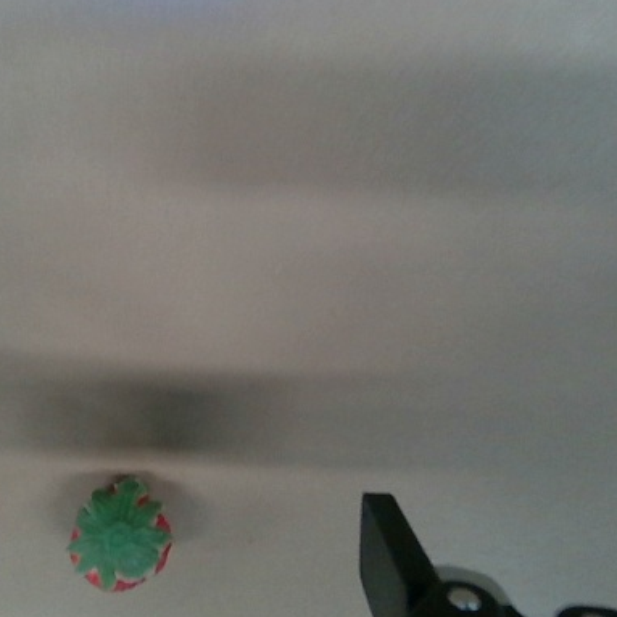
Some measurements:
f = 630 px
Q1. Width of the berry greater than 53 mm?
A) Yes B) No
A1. B)

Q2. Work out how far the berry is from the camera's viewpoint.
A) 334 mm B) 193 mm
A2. B)

